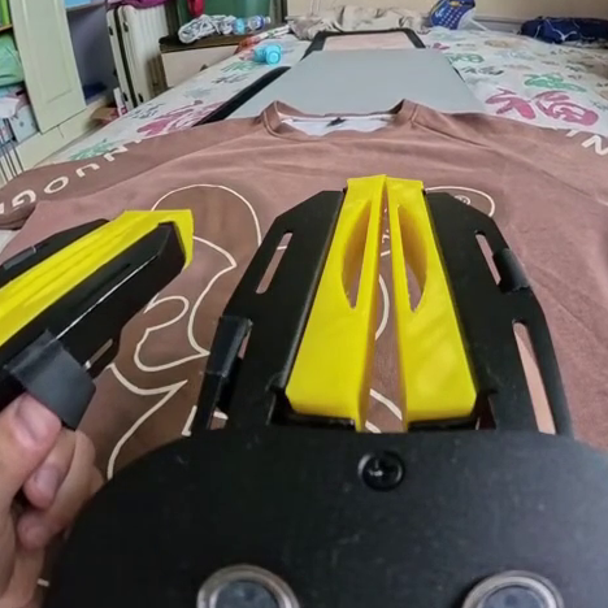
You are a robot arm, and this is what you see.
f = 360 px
What depth does the camera see the surface at (594, 133) at (cm)?
=> 47.6cm.
Work out which of the surface at (552, 91) and the surface at (489, 160) is closer to the camera.
=> The surface at (489, 160).
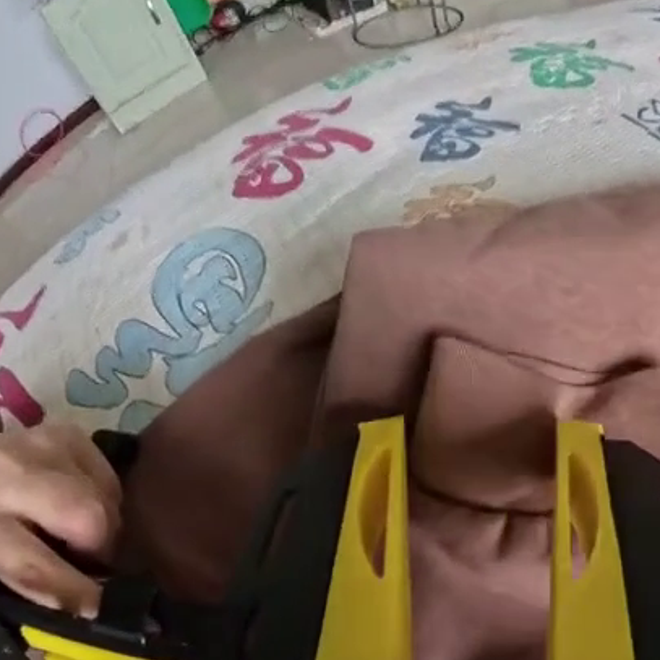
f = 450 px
What depth does the camera see the patterned bedsheet located at (484, 115) at (cm)?
=> 35.9cm.
